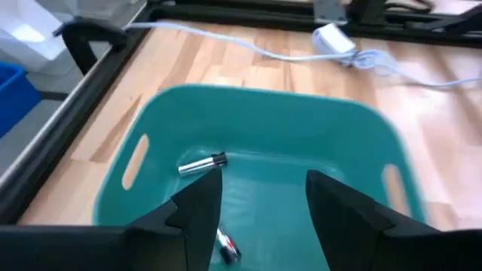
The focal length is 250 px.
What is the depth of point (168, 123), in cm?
22.1
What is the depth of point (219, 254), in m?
0.203
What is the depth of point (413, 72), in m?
0.360
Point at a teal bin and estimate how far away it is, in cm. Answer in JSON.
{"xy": [285, 132], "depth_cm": 24.0}
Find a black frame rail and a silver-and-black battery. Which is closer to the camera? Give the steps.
Black frame rail: at (442, 29), depth ≈ 38.9 cm
Silver-and-black battery: at (201, 165), depth ≈ 24.3 cm
Compare the depths: 24.3 < 38.9
Closer to the camera: silver-and-black battery
